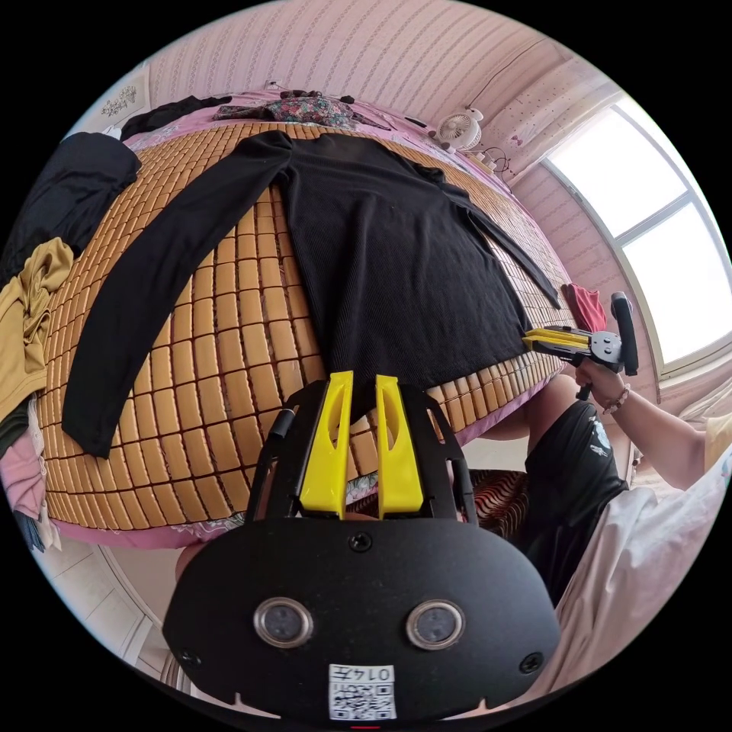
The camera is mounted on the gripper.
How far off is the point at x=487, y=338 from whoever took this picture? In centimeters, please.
28.9 centimeters.

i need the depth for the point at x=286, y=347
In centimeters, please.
18.4 centimeters.

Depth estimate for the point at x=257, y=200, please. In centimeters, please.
21.3 centimeters.

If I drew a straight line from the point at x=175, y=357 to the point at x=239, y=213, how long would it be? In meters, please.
0.182 meters.

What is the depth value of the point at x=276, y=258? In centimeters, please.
20.1 centimeters.

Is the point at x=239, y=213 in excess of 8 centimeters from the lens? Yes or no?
Yes.

